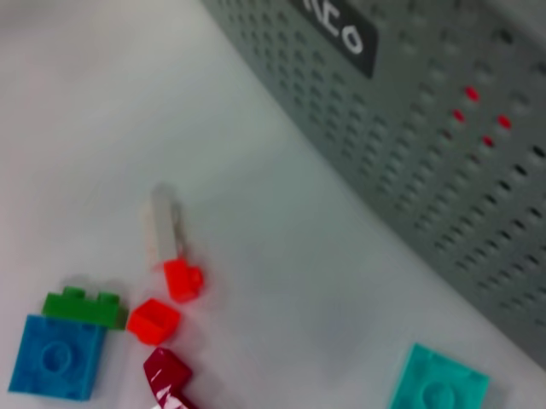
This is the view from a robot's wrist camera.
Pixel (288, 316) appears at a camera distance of 228 millimeters.
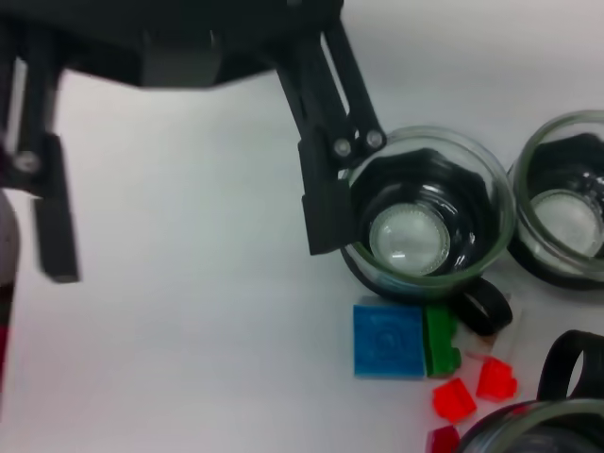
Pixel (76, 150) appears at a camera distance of 318 millimeters.
